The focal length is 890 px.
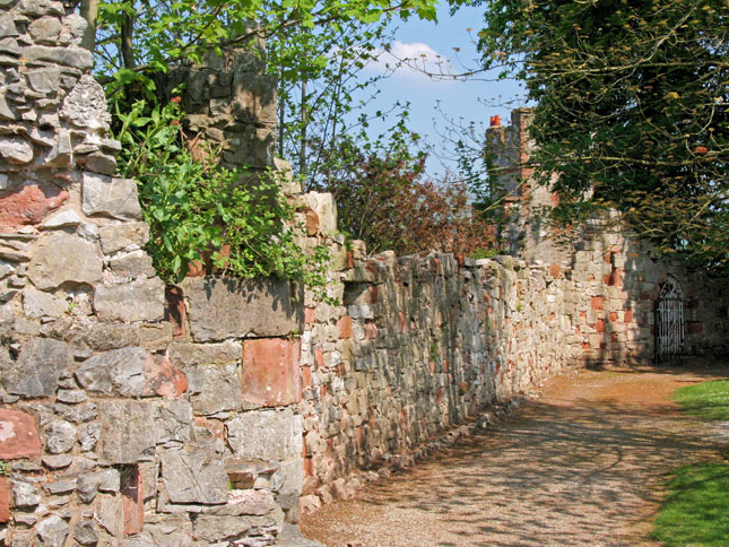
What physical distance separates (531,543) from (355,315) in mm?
3193

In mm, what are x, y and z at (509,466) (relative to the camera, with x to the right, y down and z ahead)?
(1706, 2273, 10618)

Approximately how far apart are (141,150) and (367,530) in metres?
4.21

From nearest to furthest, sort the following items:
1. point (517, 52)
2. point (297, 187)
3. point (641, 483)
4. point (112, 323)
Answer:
point (112, 323)
point (297, 187)
point (641, 483)
point (517, 52)

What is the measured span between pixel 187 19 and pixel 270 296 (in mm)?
2178

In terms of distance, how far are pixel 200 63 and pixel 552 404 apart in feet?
39.1

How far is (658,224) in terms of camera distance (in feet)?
39.6

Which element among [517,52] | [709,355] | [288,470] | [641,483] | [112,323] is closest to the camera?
[112,323]

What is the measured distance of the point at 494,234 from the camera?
67.8ft

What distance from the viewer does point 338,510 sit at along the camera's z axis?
8303mm

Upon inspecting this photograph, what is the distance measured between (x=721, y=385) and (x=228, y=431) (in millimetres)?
14320

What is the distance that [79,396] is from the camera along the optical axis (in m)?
4.10

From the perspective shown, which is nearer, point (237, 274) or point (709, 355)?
point (237, 274)

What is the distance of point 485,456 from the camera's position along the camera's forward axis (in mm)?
11272

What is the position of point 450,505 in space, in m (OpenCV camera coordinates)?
(0.83, 2.25, 8.72)

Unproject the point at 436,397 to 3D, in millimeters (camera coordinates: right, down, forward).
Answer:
(993, 1700, 12334)

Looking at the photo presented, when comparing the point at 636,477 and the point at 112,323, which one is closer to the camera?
the point at 112,323

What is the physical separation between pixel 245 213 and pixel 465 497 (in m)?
4.87

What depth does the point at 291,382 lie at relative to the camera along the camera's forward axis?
5766mm

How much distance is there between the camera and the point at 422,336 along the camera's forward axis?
11.9m

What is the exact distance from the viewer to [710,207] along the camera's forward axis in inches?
428

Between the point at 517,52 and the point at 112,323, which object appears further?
the point at 517,52

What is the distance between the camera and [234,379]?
552cm
